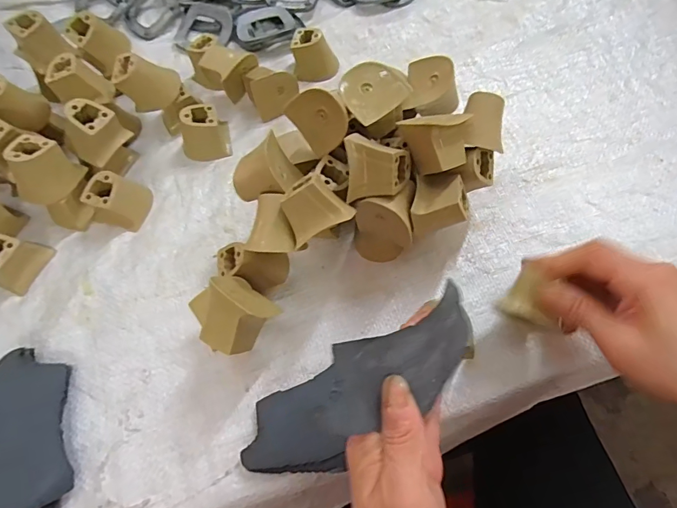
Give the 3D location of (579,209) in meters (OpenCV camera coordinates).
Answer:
(0.209, -0.038, 0.353)

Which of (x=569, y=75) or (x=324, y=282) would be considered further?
(x=569, y=75)

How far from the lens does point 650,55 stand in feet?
1.364

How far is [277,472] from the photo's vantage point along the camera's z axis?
28.8 cm

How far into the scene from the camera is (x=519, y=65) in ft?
1.395

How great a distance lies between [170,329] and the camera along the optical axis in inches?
13.67

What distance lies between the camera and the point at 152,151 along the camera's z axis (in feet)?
1.412

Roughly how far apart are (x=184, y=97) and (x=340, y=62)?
16.4cm

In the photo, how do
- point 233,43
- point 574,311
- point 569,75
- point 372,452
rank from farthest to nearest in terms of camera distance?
point 233,43, point 569,75, point 574,311, point 372,452

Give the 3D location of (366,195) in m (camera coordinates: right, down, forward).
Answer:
(0.020, -0.039, 0.287)

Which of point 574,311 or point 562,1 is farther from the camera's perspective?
point 562,1

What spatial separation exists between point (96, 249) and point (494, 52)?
427 mm

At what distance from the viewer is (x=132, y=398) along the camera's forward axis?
1.074 feet

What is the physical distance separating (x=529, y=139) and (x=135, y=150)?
1.237 ft

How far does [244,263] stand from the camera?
1.037ft

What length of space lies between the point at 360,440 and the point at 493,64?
15.32 inches

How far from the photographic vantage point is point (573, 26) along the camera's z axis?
1.440 ft

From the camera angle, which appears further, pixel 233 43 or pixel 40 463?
pixel 233 43

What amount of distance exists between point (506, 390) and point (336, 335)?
132 mm

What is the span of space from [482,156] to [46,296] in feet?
1.206

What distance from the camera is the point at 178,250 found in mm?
377

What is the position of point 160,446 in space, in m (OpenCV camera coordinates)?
(-0.122, 0.133, 0.307)

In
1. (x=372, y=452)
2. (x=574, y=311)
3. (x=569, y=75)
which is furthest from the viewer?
(x=569, y=75)
